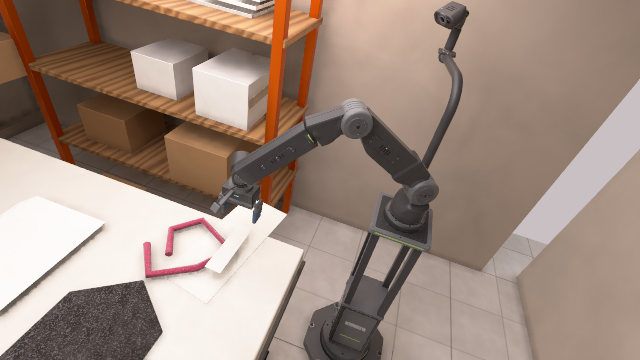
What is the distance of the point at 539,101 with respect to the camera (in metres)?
1.44

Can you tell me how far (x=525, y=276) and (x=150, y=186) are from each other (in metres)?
2.52

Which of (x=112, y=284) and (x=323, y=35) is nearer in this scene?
(x=112, y=284)

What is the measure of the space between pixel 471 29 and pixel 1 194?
6.022 feet

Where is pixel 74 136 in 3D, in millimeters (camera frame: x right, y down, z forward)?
(-1429, -253, 1878)

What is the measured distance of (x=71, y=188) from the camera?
1.12 metres

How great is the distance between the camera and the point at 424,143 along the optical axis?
172.2 centimetres

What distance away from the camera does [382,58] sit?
1.54 meters

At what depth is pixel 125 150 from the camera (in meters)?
1.84

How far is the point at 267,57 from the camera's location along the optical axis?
1.71 m

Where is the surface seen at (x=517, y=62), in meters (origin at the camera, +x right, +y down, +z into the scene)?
(0.846, -0.503, 1.383)

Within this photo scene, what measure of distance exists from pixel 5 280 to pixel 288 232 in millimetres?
1408

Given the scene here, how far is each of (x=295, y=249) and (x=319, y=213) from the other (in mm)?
1177

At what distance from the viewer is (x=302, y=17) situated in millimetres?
1414

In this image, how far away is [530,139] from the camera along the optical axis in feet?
5.08

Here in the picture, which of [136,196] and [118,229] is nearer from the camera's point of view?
[118,229]

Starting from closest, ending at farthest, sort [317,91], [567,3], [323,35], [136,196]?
[136,196] < [567,3] < [323,35] < [317,91]

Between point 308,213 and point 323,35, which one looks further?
point 308,213

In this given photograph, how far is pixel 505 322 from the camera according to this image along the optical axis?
1.86 m

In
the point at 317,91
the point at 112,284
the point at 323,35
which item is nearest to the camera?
the point at 112,284

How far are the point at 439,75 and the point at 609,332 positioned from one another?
4.248 ft

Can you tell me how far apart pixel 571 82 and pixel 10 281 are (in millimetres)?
2046

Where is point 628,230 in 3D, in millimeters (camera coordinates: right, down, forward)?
(1339, 219, 1400)
